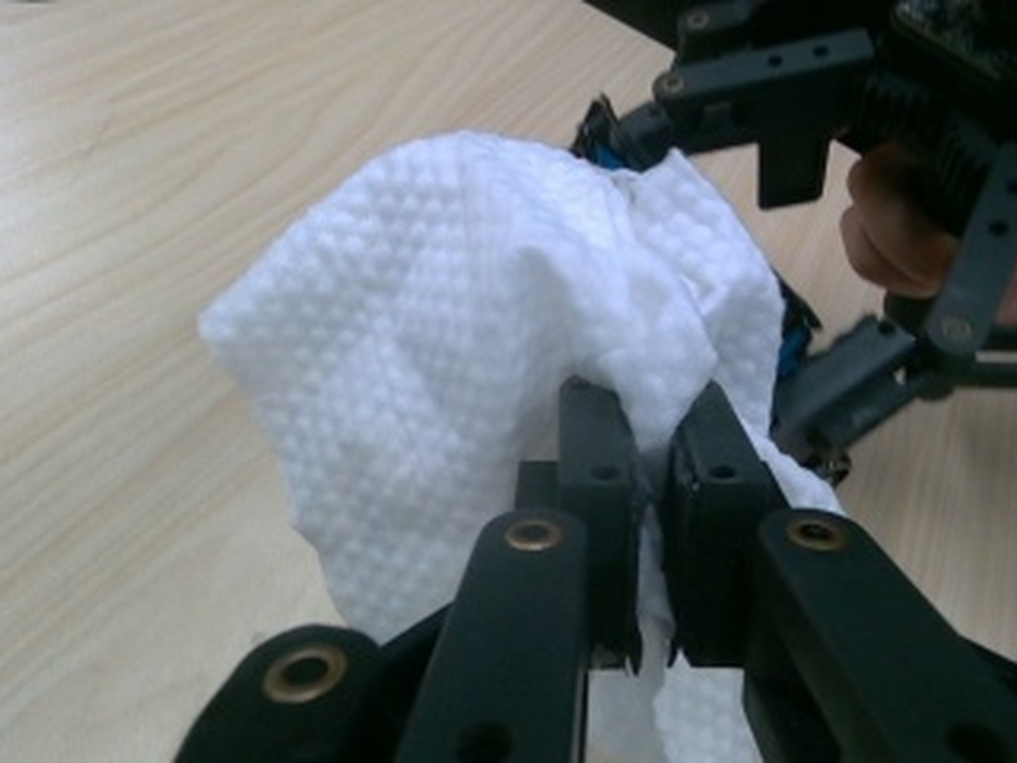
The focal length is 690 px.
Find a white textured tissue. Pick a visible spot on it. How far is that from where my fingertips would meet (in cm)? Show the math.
Where the fingertips would meet: pixel (628, 427), depth ≈ 11.4 cm
White textured tissue: pixel (500, 268), depth ≈ 9.6 cm
Forward = object depth − fingertip depth = 9.6 − 11.4 = -1.8 cm
Right of the fingertips ≈ -1.9 cm
Down from the fingertips ≈ -2.3 cm
Straight-line distance = √(forward² + right² + down²) = √((-1.8)² + (-1.9)² + (-2.3)²) = 3.5 cm
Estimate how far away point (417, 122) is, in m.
0.326
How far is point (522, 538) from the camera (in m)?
0.070
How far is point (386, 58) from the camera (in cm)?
34.9
